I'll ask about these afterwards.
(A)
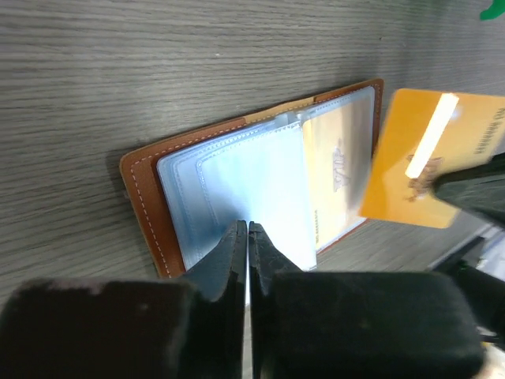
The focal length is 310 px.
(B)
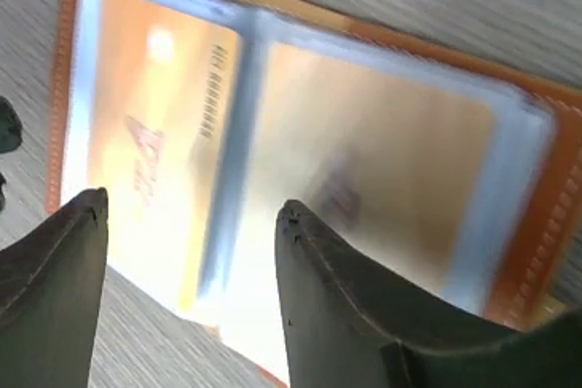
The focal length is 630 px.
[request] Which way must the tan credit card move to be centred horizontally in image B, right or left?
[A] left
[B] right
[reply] B
